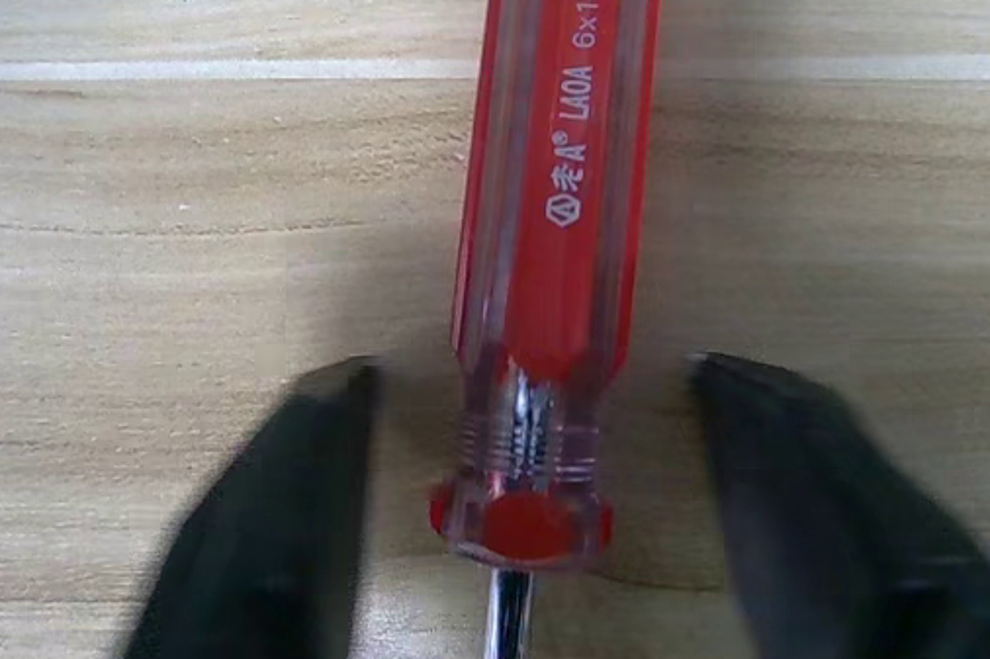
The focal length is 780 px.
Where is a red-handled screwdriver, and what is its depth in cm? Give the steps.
Location: (550, 257)
Opposite edges: (457, 286), (630, 302)
Span in the image = √((630 − 457)² + (302 − 286)²) = 174 px
Actual span ≈ 2.2 cm
Distance from the camera = focal length × actual span ÷ span in the image = 780 × 2.2 ÷ 174 = 9.9 cm
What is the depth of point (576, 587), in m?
0.104
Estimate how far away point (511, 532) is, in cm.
9.0
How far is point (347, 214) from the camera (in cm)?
11.7
